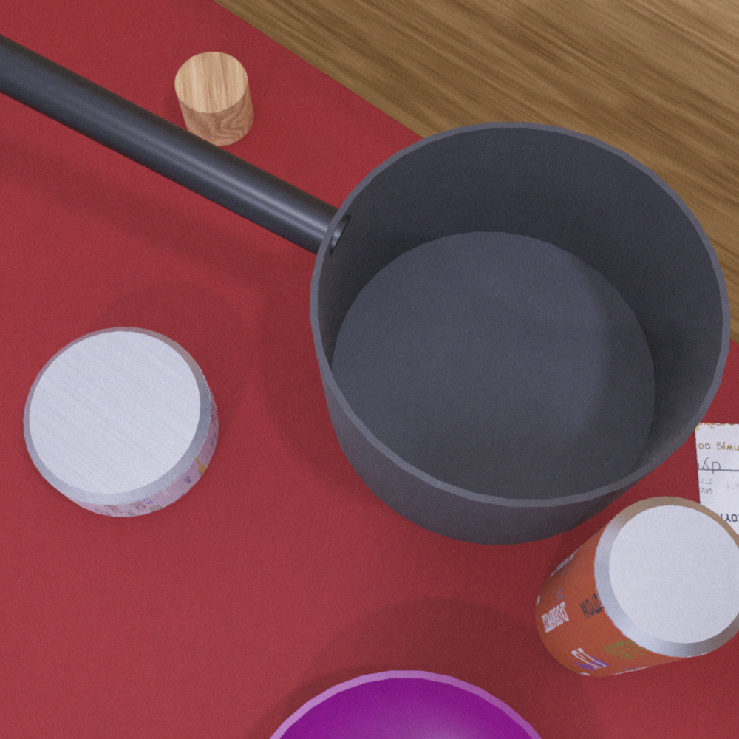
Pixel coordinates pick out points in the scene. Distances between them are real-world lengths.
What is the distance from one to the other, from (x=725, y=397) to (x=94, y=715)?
331 millimetres

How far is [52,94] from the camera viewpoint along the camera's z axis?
412mm

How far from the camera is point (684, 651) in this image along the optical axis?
0.322 meters

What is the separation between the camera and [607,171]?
0.440 metres

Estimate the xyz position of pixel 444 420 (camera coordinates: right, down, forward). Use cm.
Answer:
(3.6, 2.4, 48.2)

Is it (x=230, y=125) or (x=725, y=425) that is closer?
(x=725, y=425)

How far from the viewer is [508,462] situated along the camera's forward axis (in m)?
0.475

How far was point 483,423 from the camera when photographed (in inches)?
18.96

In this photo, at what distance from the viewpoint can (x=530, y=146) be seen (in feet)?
1.458

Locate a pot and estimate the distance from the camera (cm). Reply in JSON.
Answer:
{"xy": [471, 307], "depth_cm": 50.2}

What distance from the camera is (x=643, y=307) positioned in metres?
0.488

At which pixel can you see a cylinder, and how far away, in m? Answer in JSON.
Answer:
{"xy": [215, 97], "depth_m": 0.511}

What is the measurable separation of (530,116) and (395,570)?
1.464 feet

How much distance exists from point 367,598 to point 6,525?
17.3 cm

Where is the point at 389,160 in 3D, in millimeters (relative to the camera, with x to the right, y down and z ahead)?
(9, -89, 427)

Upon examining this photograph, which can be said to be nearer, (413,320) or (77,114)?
(77,114)

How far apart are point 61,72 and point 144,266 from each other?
0.401ft

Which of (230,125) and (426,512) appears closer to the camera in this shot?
(426,512)

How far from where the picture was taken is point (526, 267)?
0.510 m
